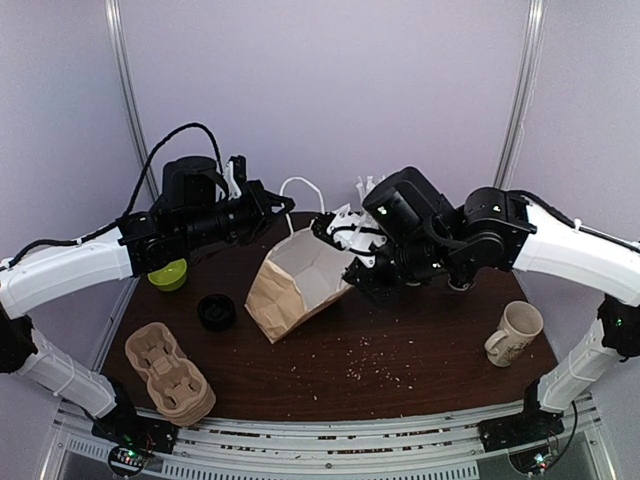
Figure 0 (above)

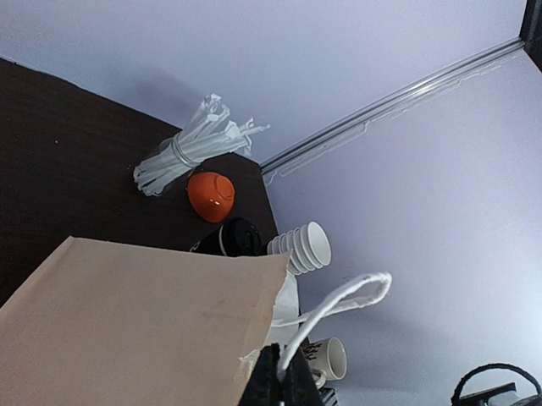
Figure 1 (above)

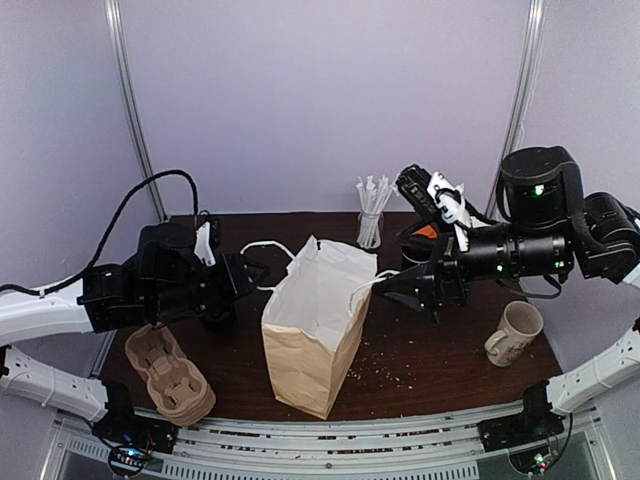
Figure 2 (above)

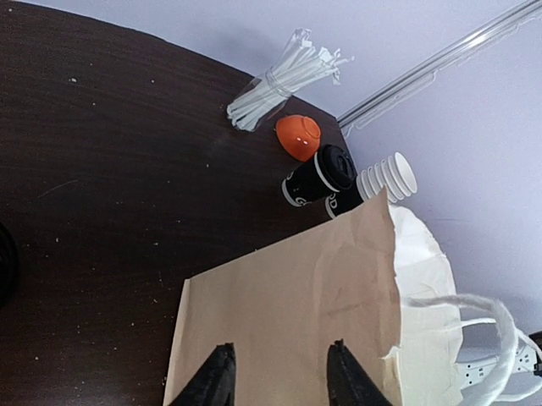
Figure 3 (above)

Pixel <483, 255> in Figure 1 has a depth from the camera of 577 millimetres.
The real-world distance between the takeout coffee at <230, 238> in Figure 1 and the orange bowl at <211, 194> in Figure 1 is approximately 157 millimetres.
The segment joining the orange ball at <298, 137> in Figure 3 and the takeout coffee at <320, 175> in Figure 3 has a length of 158 millimetres.
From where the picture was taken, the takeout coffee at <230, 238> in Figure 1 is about 441 millimetres away.
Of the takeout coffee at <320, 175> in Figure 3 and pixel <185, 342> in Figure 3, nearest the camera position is pixel <185, 342> in Figure 3.
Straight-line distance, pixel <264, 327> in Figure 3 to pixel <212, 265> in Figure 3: 220 millimetres.
